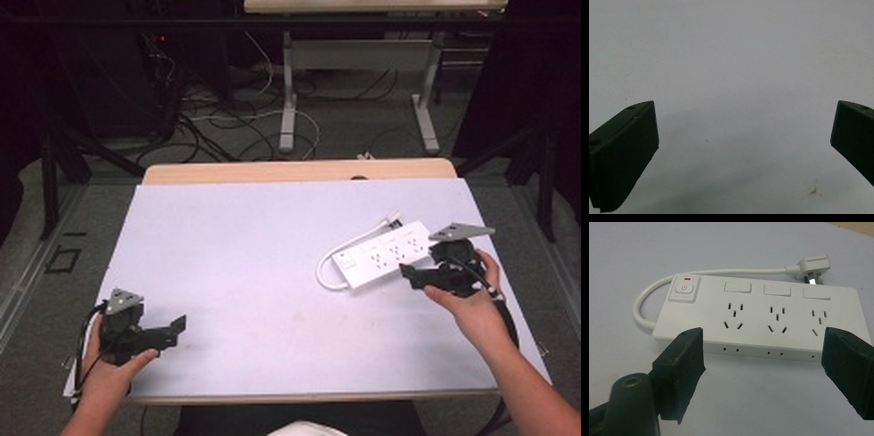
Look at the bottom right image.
Input: What's farther from the viewpoint: the strip at pixel (762, 316) or the spot at (852, 392)?
A. the spot at (852, 392) B. the strip at pixel (762, 316)
Output: B
Input: What's farther from the viewpoint: the spot at (795, 315) or the spot at (669, 390)?
A. the spot at (669, 390) B. the spot at (795, 315)
Output: B
Input: What's farther from the viewpoint: the spot at (830, 339) or the spot at (635, 307)?
A. the spot at (635, 307) B. the spot at (830, 339)
Output: A
Input: How far away does the spot at (793, 252) sit from the point where this was shot?
A. 0.156m B. 0.279m
Output: B
Input: From the camera, how far is the spot at (681, 265)?
A. 0.269m B. 0.536m
Output: A
Input: Between the spot at (681, 265) and the strip at pixel (762, 316), what's the distance?
A. 0.145m B. 0.066m C. 0.215m D. 0.098m
Output: A
Input: Determine the distance from the spot at (635, 307) to the spot at (669, 390).
A. 0.291m B. 0.467m C. 0.113m D. 0.181m
Output: D
